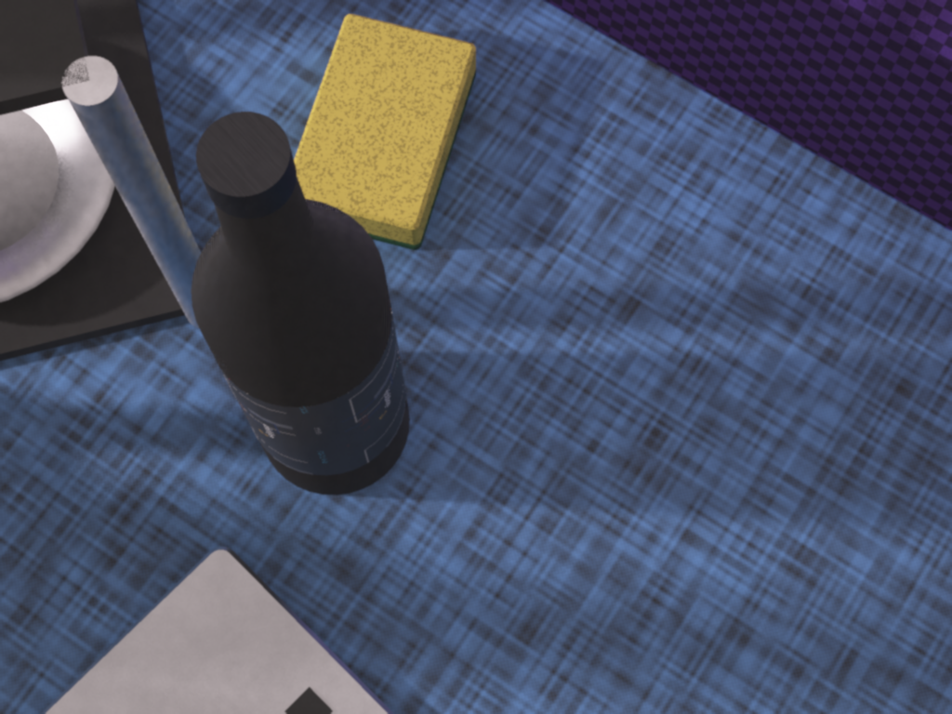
Between the sponge near column 386, row 125 and the bottle near column 297, row 314, the distance is 10 in.
The depth of the point at column 877, row 32 exceeds that of the sponge near column 386, row 125 by 7 in.
From where the picture was taken, the bottle near column 297, row 314 is about 22 in away.
The vector from the point at column 723, row 113 to the point at column 877, row 32 has a length of 8 in.
